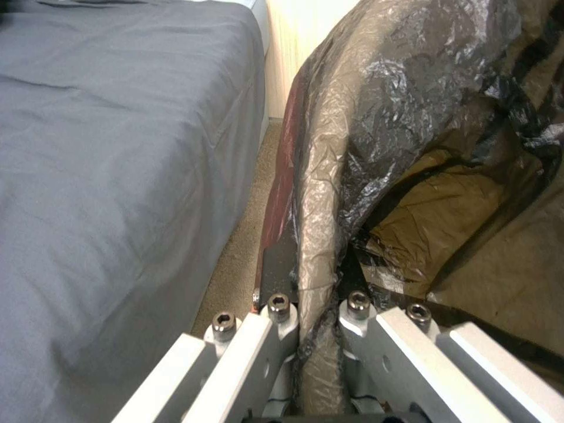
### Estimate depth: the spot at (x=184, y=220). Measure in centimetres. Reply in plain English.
It's roughly 38.6 cm from the lens.

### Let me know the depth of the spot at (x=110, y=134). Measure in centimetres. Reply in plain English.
About 38.4 cm.

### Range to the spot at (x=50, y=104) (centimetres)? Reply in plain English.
43.5 cm from the camera.

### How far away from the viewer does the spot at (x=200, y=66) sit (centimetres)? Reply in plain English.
Approximately 47.6 cm.

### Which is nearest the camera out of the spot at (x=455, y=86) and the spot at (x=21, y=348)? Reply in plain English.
Going with the spot at (x=455, y=86).

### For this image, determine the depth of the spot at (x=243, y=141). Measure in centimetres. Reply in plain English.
Around 55.2 cm.

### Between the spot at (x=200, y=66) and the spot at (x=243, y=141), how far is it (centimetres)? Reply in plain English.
~12.7 cm

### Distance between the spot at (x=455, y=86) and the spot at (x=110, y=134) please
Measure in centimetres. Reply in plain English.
It comes to 40.4 cm.

